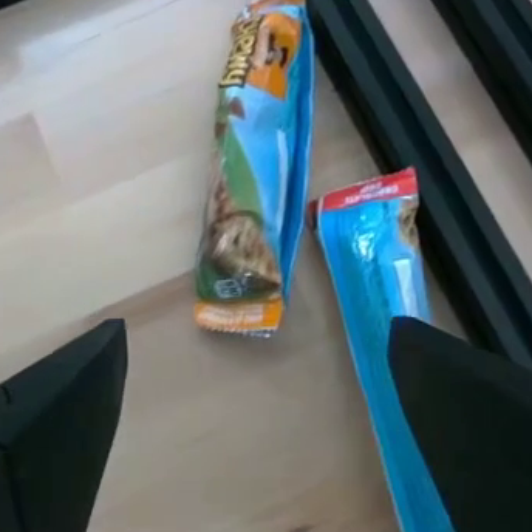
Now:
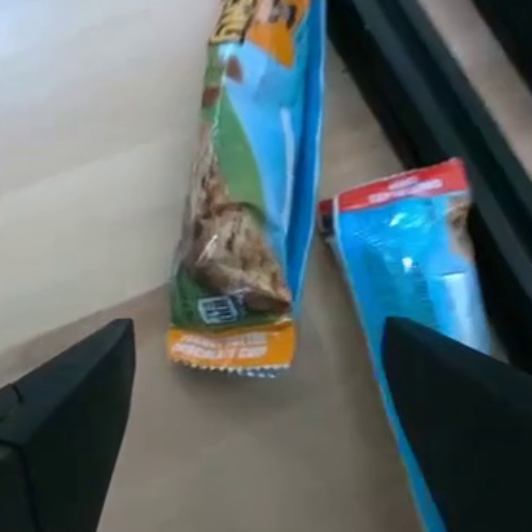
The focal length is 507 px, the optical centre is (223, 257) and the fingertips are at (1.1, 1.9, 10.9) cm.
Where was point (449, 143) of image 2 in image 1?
[407, 154]
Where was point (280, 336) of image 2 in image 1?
[273, 307]
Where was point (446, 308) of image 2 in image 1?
[395, 287]
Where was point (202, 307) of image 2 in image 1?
[218, 286]
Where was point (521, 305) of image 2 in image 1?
[460, 282]
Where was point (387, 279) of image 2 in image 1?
[354, 263]
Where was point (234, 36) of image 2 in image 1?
[237, 80]
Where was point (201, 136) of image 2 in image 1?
[214, 161]
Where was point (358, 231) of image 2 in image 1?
[335, 226]
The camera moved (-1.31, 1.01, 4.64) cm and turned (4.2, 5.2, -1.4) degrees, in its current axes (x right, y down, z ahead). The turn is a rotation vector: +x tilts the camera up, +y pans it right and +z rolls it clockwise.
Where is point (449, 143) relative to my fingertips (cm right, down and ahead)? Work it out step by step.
Match in image 1: (407, 154)
Lens distortion: small
Corrected for the turn = (407, 154) rotated by (-4.2, -5.2, 1.4) degrees = (357, 198)
Shift in x = 357 - 449 = -92 px
Pixels from centre = 357 - 223 = 134 px
Depth = (focal length * move right - pixels from centre * move ahead) / shift = (507 * (-1.31) - 134 * 4.64) / (-92) = (-664.17 - 621.76) / (-92) = -1285.93 / (-92) = 14.0 cm
Right of the camera = (x - centre x) * depth / focal length = (449 - 223) * 14.0 / 507 = 6.2 cm
Down from the camera = (y - centre y) * depth / focal length = (143 - 257) * 14.0 / 507 = -3.1 cm
Offset = (right, down, depth) - fingertips = (6.2, -3.1, 14.0) - (1.1, 1.9, 10.9) = (5.1, -5.0, 3.1) cm
If I closed now, would that point be between the fingertips? no
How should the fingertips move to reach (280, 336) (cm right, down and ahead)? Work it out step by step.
Match in image 1: (273, 307)
Lens distortion: small
Corrected for the turn = (273, 307) rotated by (-4.2, -5.2, 1.4) degrees = (225, 345)
Shift in x = 225 - 280 = -55 px
Pixels from centre = 225 - 223 = 2 px
Depth = (focal length * move right - pixels from centre * move ahead) / shift = (507 * (-1.31) - 2 * 4.64) / (-55) = (-664.17 - 9.28) / (-55) = -673.45 / (-55) = 12.2 cm
Right of the camera = (x - centre x) * depth / focal length = (280 - 223) * 12.2 / 507 = 1.4 cm
Down from the camera = (y - centre y) * depth / focal length = (336 - 257) * 12.2 / 507 = 1.9 cm
Offset = (right, down, depth) - fingertips = (1.4, 1.9, 12.2) - (1.1, 1.9, 10.9) = (0.3, 0.0, 1.3) cm
If I closed now, would that point be between the fingertips? maybe
